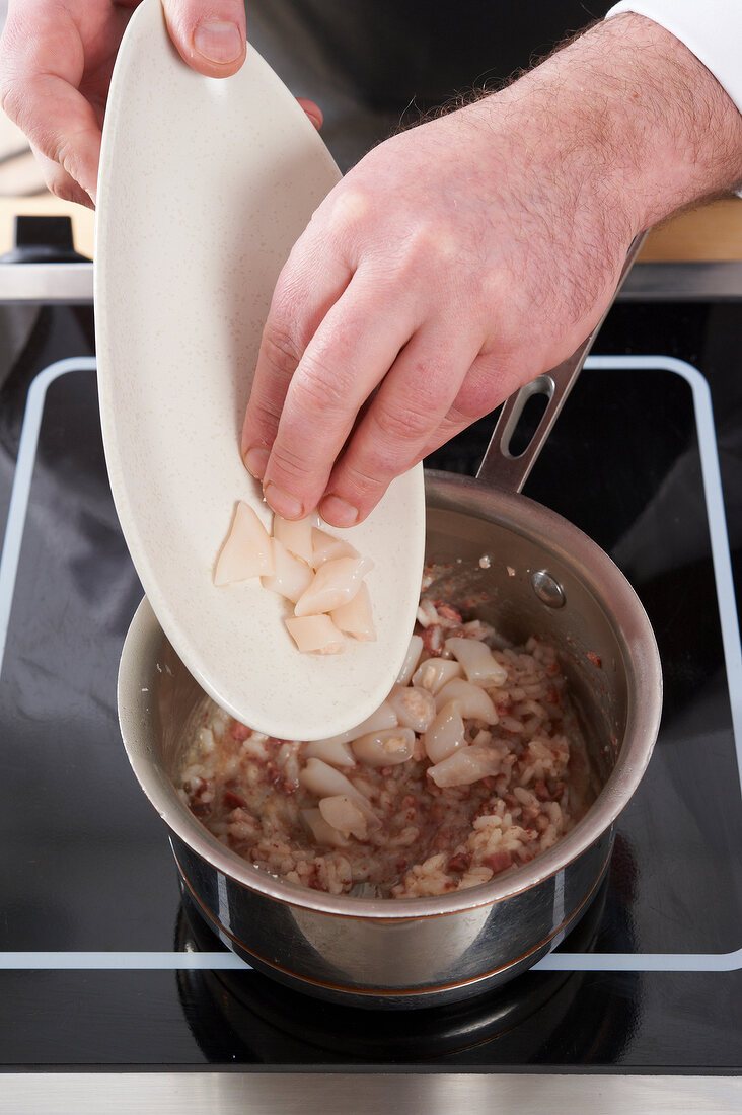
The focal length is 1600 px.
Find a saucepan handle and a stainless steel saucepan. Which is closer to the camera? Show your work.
Saucepan handle: pixel (554, 392), depth: about 53.2 cm
Stainless steel saucepan: pixel (498, 907), depth: about 45.1 cm
Comparison: 45.1 < 53.2
Closer to the camera: stainless steel saucepan
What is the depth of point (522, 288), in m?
0.47
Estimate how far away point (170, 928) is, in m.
0.52
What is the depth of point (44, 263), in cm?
68.5
